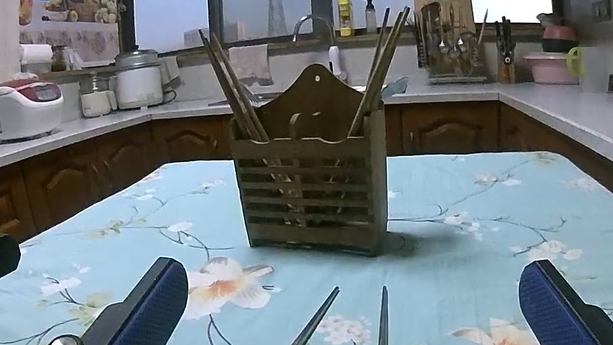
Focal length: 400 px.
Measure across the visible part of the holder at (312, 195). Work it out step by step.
Actual span ≈ 19.3 cm
Edges: (307, 66), (310, 247)
Span in pixels = √((310 − 307)² + (247 − 66)²) = 181 px
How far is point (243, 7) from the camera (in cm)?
217.2
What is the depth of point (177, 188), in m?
0.63
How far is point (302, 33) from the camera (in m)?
2.02
